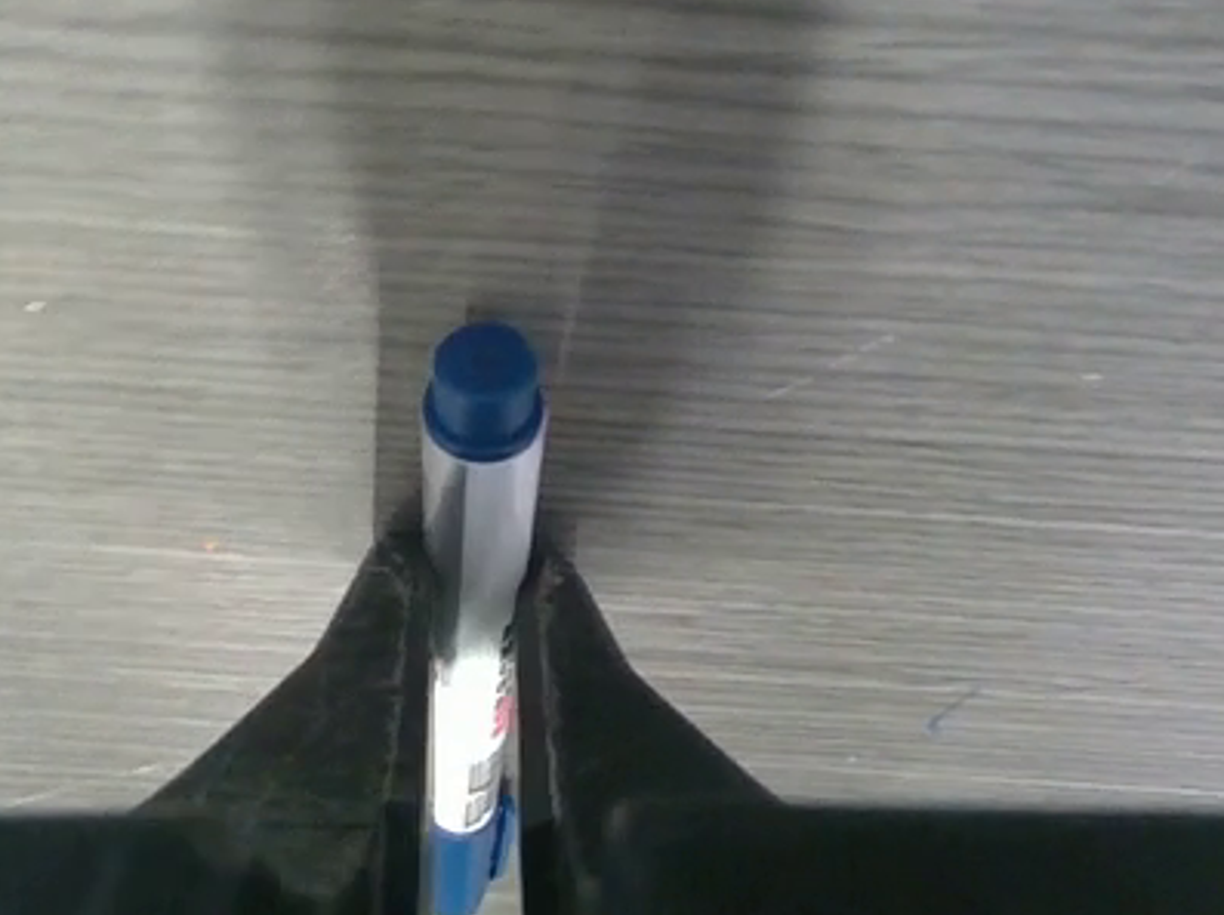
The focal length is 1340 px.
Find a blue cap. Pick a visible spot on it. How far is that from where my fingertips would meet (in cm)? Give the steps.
Where the fingertips would meet: at (484, 579), depth ≈ 14.9 cm
Blue cap: at (485, 398), depth ≈ 11.2 cm
Ahead = object depth − fingertip depth = 11.2 − 14.9 = -3.7 cm
Right of the fingertips ≈ 0.1 cm
Down from the fingertips ≈ -2.0 cm
Straight-line distance = √(ahead² + right² + down²) = √((-3.7)² + 0.1² + (-2.0)²) = 4.2 cm
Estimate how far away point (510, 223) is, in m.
0.11
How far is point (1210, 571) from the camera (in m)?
0.14
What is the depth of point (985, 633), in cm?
15.9
